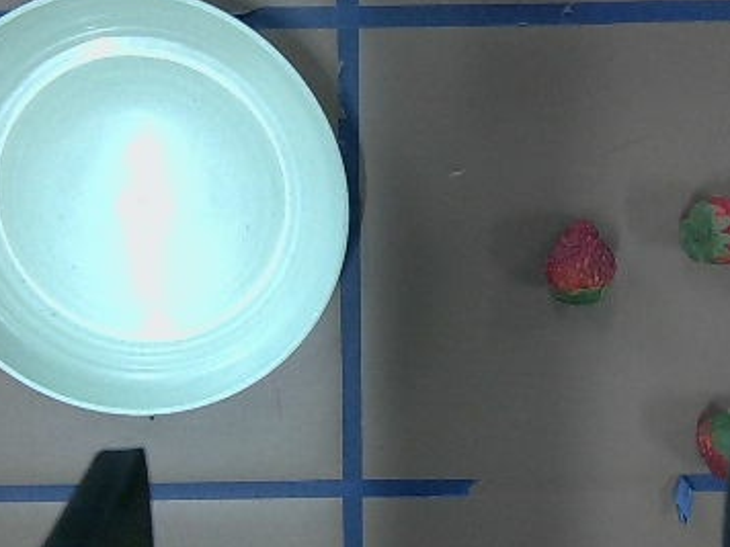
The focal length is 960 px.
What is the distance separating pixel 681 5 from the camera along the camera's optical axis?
431 mm

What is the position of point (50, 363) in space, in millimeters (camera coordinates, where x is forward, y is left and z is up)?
(458, 150, -43)

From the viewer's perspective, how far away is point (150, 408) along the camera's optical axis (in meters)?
0.459

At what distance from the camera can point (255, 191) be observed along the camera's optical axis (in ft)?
1.469

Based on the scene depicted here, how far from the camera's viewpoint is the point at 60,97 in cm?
43.5

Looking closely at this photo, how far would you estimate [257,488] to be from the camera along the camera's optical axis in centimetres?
49.7

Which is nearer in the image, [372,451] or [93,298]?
[93,298]

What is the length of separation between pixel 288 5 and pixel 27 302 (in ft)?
0.613

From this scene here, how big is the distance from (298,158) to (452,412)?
0.151 meters

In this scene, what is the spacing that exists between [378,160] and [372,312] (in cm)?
7.5

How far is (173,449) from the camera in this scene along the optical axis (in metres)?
0.490

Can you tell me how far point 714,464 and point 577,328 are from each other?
0.304 feet

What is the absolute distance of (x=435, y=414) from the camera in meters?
0.487

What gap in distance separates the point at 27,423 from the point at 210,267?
0.416ft

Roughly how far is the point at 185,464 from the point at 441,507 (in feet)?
0.438

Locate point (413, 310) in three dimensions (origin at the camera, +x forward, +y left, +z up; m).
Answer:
(0.471, -0.024, -0.018)

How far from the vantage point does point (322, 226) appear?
44.4 centimetres

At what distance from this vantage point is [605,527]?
505mm

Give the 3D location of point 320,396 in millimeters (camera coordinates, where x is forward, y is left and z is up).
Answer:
(483, 22, -61)
